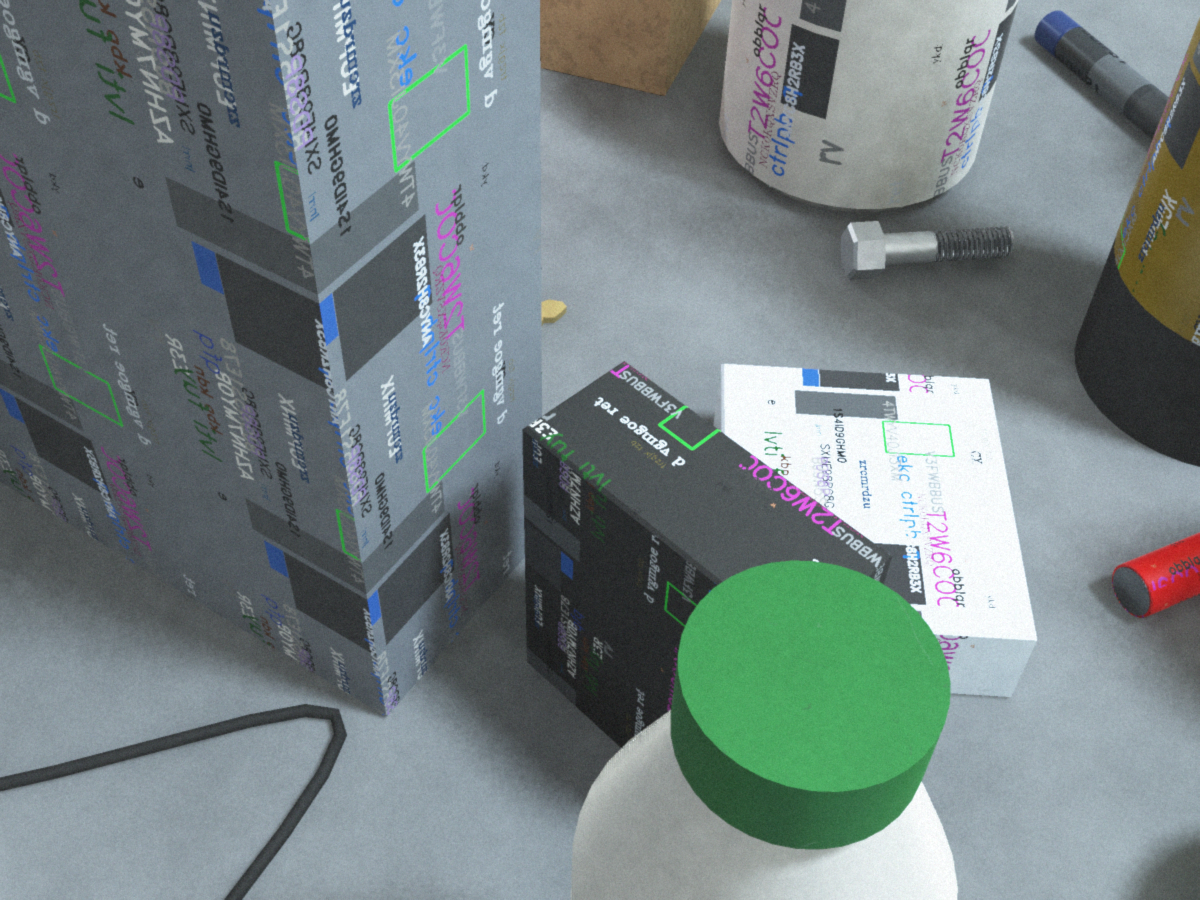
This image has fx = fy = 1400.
Relative to the camera, the bolt at [917, 247] sits at a depth of 0.433 m.
Along the camera's viewing axis, the surface at [141, 416] is 0.298 m out.
The real-world distance between the surface at [428, 657] and the bolt at [917, 247] is approximately 0.205 m.
From where the picture was taken, the surface at [3, 454] is about 0.359 m away.
The scene depth at the surface at [311, 617] is 0.315 m.
Taking depth into account, the surface at [841, 894] and the surface at [357, 790] are 0.177 m apart.
